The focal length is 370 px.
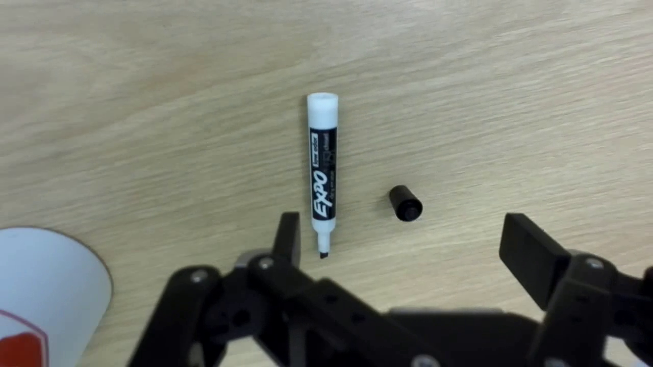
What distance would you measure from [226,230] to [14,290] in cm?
11.6

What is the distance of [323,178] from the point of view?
0.760 feet

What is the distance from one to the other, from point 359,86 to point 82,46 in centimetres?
15.2

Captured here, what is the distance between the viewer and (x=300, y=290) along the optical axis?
0.315ft

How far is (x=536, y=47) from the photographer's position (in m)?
0.236

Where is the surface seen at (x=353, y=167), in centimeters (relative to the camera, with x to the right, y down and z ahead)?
(1.6, -1.1, 25.2)

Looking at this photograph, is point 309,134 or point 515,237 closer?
point 515,237

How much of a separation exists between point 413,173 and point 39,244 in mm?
244

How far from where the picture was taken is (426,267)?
0.988 feet

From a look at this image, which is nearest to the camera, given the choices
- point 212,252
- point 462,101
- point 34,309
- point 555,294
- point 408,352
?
point 408,352

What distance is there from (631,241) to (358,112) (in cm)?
27.2

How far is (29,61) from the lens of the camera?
0.197m

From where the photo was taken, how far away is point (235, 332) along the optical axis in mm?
114

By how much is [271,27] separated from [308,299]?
0.544 ft

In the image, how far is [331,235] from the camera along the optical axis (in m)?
0.274

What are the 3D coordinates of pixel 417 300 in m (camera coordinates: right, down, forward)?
(0.074, 0.099, 0.316)

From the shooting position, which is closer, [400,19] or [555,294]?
[555,294]

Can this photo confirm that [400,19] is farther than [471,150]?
No

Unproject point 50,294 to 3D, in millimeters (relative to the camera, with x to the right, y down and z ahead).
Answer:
(-157, 62, 211)

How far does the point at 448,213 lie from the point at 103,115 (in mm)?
236

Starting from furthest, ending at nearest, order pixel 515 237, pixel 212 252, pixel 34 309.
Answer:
pixel 212 252 > pixel 34 309 > pixel 515 237

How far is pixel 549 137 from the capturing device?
266 millimetres

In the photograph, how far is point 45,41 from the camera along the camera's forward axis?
0.194m
